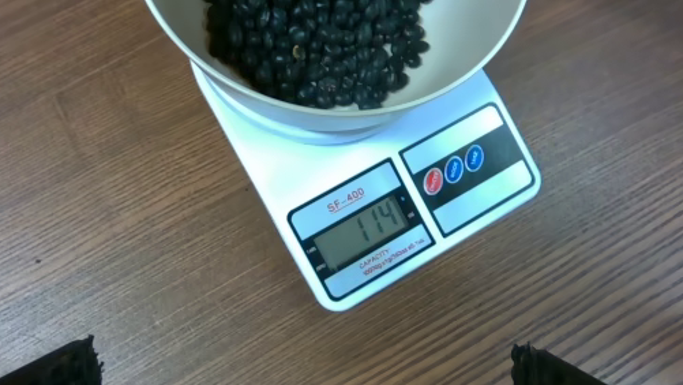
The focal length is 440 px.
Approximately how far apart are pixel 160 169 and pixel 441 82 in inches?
6.47

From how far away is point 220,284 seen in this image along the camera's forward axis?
0.249 metres

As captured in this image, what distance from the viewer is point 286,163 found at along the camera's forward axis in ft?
0.796

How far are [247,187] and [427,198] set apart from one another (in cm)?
10.5

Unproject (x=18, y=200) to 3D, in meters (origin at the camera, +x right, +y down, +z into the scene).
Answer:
(-0.186, 0.004, 0.242)

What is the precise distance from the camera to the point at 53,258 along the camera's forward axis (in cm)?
23.8

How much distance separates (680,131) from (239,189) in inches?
11.65

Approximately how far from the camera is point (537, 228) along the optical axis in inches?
11.13

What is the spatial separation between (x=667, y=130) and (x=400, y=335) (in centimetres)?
22.8

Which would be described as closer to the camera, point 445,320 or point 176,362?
point 176,362

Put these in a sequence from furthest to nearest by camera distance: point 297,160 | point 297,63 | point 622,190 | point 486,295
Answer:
point 622,190 > point 486,295 > point 297,160 > point 297,63

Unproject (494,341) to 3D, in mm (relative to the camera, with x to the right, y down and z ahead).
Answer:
(91, 89, 265)

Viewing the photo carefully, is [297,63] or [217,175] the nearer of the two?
[297,63]

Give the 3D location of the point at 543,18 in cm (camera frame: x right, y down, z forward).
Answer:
(13.6, -11.8, 31.2)

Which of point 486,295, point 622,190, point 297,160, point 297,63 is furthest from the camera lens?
point 622,190

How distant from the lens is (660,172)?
0.992ft

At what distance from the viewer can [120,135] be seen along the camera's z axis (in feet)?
0.844

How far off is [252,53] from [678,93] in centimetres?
29.0

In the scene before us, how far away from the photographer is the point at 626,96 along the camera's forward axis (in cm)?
31.0

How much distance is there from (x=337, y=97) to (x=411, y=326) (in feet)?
0.452

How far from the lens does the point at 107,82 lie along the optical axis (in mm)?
262

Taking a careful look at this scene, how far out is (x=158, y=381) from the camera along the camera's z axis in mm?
234

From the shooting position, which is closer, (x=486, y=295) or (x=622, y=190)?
(x=486, y=295)
